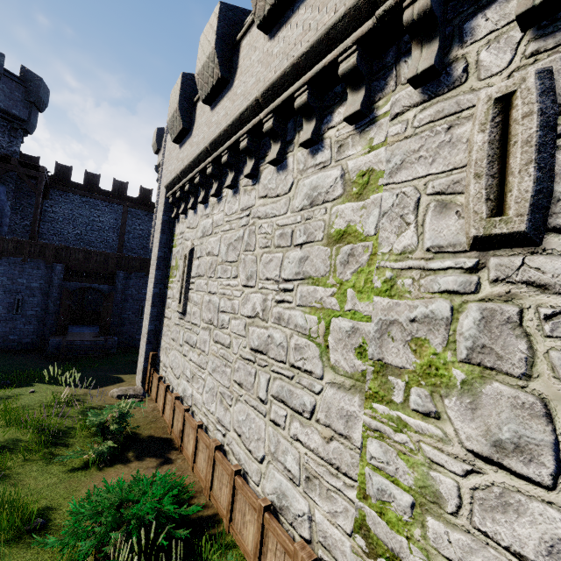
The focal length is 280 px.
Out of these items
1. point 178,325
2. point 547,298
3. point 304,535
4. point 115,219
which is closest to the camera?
point 547,298

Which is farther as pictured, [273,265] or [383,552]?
[273,265]

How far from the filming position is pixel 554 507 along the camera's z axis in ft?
6.81

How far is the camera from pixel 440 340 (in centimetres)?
284

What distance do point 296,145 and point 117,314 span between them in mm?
16643

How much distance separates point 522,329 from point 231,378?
17.5 ft

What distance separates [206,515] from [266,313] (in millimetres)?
4239

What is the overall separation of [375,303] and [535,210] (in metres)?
1.73

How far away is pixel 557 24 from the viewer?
93.8 inches

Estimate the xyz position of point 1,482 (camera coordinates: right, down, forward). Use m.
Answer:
(-5.87, 4.25, 5.89)

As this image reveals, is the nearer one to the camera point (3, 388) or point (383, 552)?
point (383, 552)

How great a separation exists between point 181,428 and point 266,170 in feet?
23.3

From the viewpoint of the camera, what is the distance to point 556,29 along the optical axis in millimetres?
2383

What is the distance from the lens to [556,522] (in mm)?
2059

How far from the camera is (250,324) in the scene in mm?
5898

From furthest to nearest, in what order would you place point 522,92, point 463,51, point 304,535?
point 304,535 → point 463,51 → point 522,92

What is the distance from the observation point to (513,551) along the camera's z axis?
2227 millimetres

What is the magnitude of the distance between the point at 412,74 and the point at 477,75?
67 cm

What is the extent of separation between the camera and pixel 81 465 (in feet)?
21.9

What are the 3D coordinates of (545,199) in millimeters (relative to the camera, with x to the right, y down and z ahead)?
(2158, -660, 2283)

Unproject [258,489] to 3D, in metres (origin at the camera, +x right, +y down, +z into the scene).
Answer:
(-0.40, 3.75, 5.03)

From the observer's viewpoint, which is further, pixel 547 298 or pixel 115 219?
pixel 115 219

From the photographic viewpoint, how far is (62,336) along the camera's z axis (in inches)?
605
